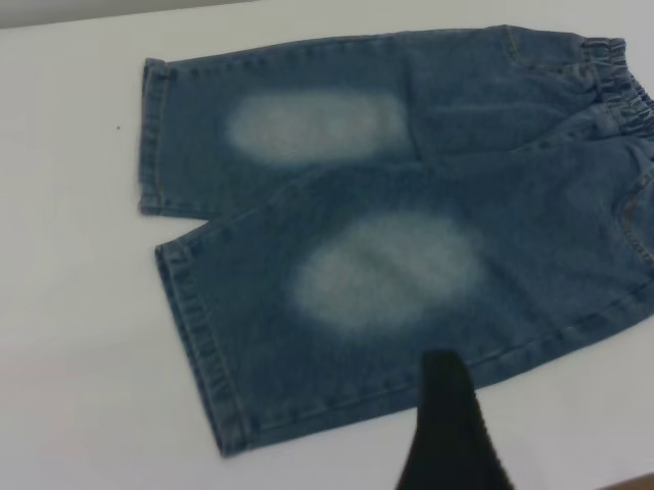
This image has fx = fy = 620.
From the camera's viewpoint, the farther of the spot at pixel (12, 103) and the spot at pixel (172, 430) is the spot at pixel (12, 103).
The distance from the camera to the spot at pixel (527, 65) is fifty-seven centimetres.
From the viewpoint of this photo, the spot at pixel (562, 63) is fifty-seven centimetres away.
